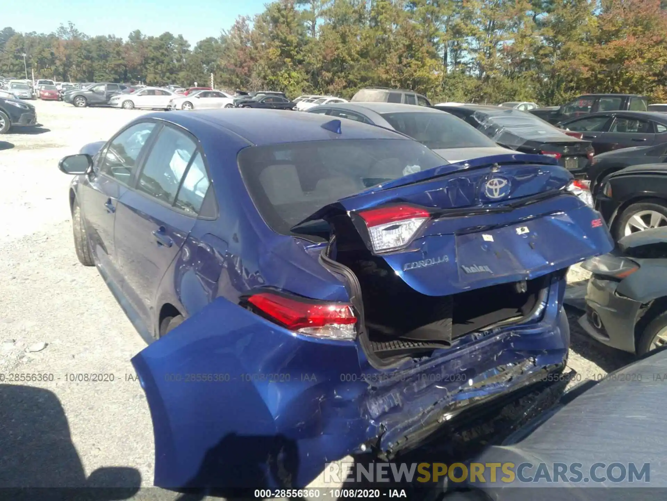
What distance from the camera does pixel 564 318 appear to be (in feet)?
9.95

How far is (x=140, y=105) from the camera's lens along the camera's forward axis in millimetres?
38250

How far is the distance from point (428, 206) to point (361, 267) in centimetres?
56

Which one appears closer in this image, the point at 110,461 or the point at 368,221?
the point at 368,221

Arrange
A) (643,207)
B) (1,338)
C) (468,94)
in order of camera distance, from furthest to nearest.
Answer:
(468,94) > (643,207) > (1,338)

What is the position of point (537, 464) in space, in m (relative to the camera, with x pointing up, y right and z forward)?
(-0.63, 0.60, 1.62)

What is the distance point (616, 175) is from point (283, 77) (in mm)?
42033

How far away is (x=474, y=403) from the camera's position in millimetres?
2434

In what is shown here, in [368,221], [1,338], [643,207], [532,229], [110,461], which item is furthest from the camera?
[643,207]

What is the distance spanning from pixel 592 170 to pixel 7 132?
1804cm

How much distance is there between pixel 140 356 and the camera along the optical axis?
95.7 inches

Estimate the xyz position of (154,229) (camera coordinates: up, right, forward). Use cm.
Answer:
(12, -103, 318)

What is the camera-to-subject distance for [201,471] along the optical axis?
220 centimetres

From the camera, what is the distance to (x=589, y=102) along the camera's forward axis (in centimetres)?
1742

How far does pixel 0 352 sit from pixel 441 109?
9176mm

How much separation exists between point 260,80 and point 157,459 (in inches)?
1900

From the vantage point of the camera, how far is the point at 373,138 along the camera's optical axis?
344 cm

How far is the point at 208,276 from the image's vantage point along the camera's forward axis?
8.41ft

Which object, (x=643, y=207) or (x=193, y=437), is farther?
(x=643, y=207)

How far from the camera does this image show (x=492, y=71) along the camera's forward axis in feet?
118

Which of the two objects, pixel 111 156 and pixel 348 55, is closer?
pixel 111 156

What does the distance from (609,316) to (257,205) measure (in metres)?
2.57

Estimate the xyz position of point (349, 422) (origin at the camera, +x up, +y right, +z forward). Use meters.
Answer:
(-0.66, 0.06, 2.12)
